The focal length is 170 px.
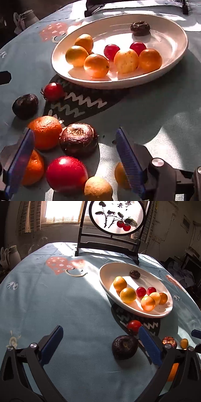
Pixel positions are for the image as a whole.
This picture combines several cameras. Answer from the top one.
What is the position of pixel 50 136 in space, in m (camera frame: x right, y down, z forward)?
(-0.055, 0.040, 0.175)

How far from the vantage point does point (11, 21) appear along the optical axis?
4.533 ft

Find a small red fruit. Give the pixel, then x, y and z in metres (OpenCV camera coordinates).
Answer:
(53, 91), at (-0.071, -0.013, 0.242)

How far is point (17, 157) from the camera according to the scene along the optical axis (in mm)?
82

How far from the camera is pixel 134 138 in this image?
0.18 metres

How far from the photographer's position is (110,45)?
27.5 centimetres

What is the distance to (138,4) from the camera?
0.52 meters

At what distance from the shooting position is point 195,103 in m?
0.19

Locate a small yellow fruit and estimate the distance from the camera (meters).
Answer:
(98, 190), 0.125 meters

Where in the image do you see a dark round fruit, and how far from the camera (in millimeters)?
[78,139], 167 millimeters

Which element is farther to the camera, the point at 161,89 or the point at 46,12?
the point at 46,12

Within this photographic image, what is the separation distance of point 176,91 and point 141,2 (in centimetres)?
47.8

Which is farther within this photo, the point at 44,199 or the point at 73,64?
the point at 73,64

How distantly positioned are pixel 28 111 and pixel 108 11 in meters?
0.45

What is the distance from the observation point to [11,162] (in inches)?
3.00

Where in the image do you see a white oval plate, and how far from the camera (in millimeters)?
(172, 32), 287 millimeters

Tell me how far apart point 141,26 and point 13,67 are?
13.00 inches

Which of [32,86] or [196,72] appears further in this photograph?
[32,86]

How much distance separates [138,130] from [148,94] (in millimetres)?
57

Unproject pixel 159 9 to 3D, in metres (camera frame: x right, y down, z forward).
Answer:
(0.195, -0.276, 0.436)

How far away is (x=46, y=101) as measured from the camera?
0.851ft

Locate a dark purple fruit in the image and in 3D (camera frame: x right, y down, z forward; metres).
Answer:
(25, 105), at (-0.112, 0.009, 0.230)
